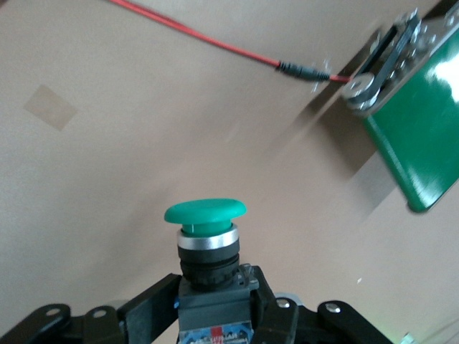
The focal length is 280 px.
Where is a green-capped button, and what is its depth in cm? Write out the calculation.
Location: (203, 218)
Edge pixels: (166, 220), (241, 215)
Span in pixels = sqrt((241 - 166)^2 + (220 - 215)^2) = 75 px
Real span: about 3.5 cm
Distance from the camera = focal length * real span / span in pixels = 280 * 3.5 / 75 = 13.1 cm
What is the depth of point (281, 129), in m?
0.294
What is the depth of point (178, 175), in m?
0.269
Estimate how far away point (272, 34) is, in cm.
26.2
